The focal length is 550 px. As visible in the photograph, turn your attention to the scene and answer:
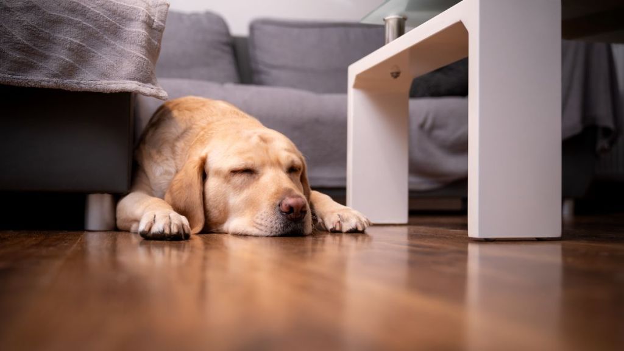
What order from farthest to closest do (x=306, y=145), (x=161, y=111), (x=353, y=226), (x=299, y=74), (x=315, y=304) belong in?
1. (x=299, y=74)
2. (x=306, y=145)
3. (x=161, y=111)
4. (x=353, y=226)
5. (x=315, y=304)

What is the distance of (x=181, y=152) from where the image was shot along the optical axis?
2072 millimetres

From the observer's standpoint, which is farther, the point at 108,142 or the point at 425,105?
the point at 425,105

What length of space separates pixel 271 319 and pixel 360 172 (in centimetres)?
187

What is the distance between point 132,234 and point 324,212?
654 millimetres

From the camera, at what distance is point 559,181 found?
62.6 inches

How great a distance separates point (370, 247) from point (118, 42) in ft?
3.64

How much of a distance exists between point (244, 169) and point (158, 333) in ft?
4.27

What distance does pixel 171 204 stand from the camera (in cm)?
182

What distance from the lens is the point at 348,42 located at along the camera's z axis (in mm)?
4477

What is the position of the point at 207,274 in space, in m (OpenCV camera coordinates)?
(-0.18, 0.17, 0.92)

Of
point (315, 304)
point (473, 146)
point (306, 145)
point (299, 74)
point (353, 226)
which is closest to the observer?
point (315, 304)

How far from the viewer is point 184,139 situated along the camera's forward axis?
212cm

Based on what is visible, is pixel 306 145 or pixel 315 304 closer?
pixel 315 304

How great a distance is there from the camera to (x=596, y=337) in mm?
546

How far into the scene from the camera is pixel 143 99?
8.34ft

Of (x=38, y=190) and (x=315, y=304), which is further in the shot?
(x=38, y=190)

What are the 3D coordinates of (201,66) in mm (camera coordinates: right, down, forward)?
(-803, -790, 4000)

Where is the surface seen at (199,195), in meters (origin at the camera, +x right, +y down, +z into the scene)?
(-0.37, 0.07, 1.82)

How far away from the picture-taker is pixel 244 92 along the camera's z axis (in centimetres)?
308

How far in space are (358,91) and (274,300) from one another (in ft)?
6.18

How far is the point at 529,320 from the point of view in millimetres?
609

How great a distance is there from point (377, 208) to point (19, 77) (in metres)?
1.49
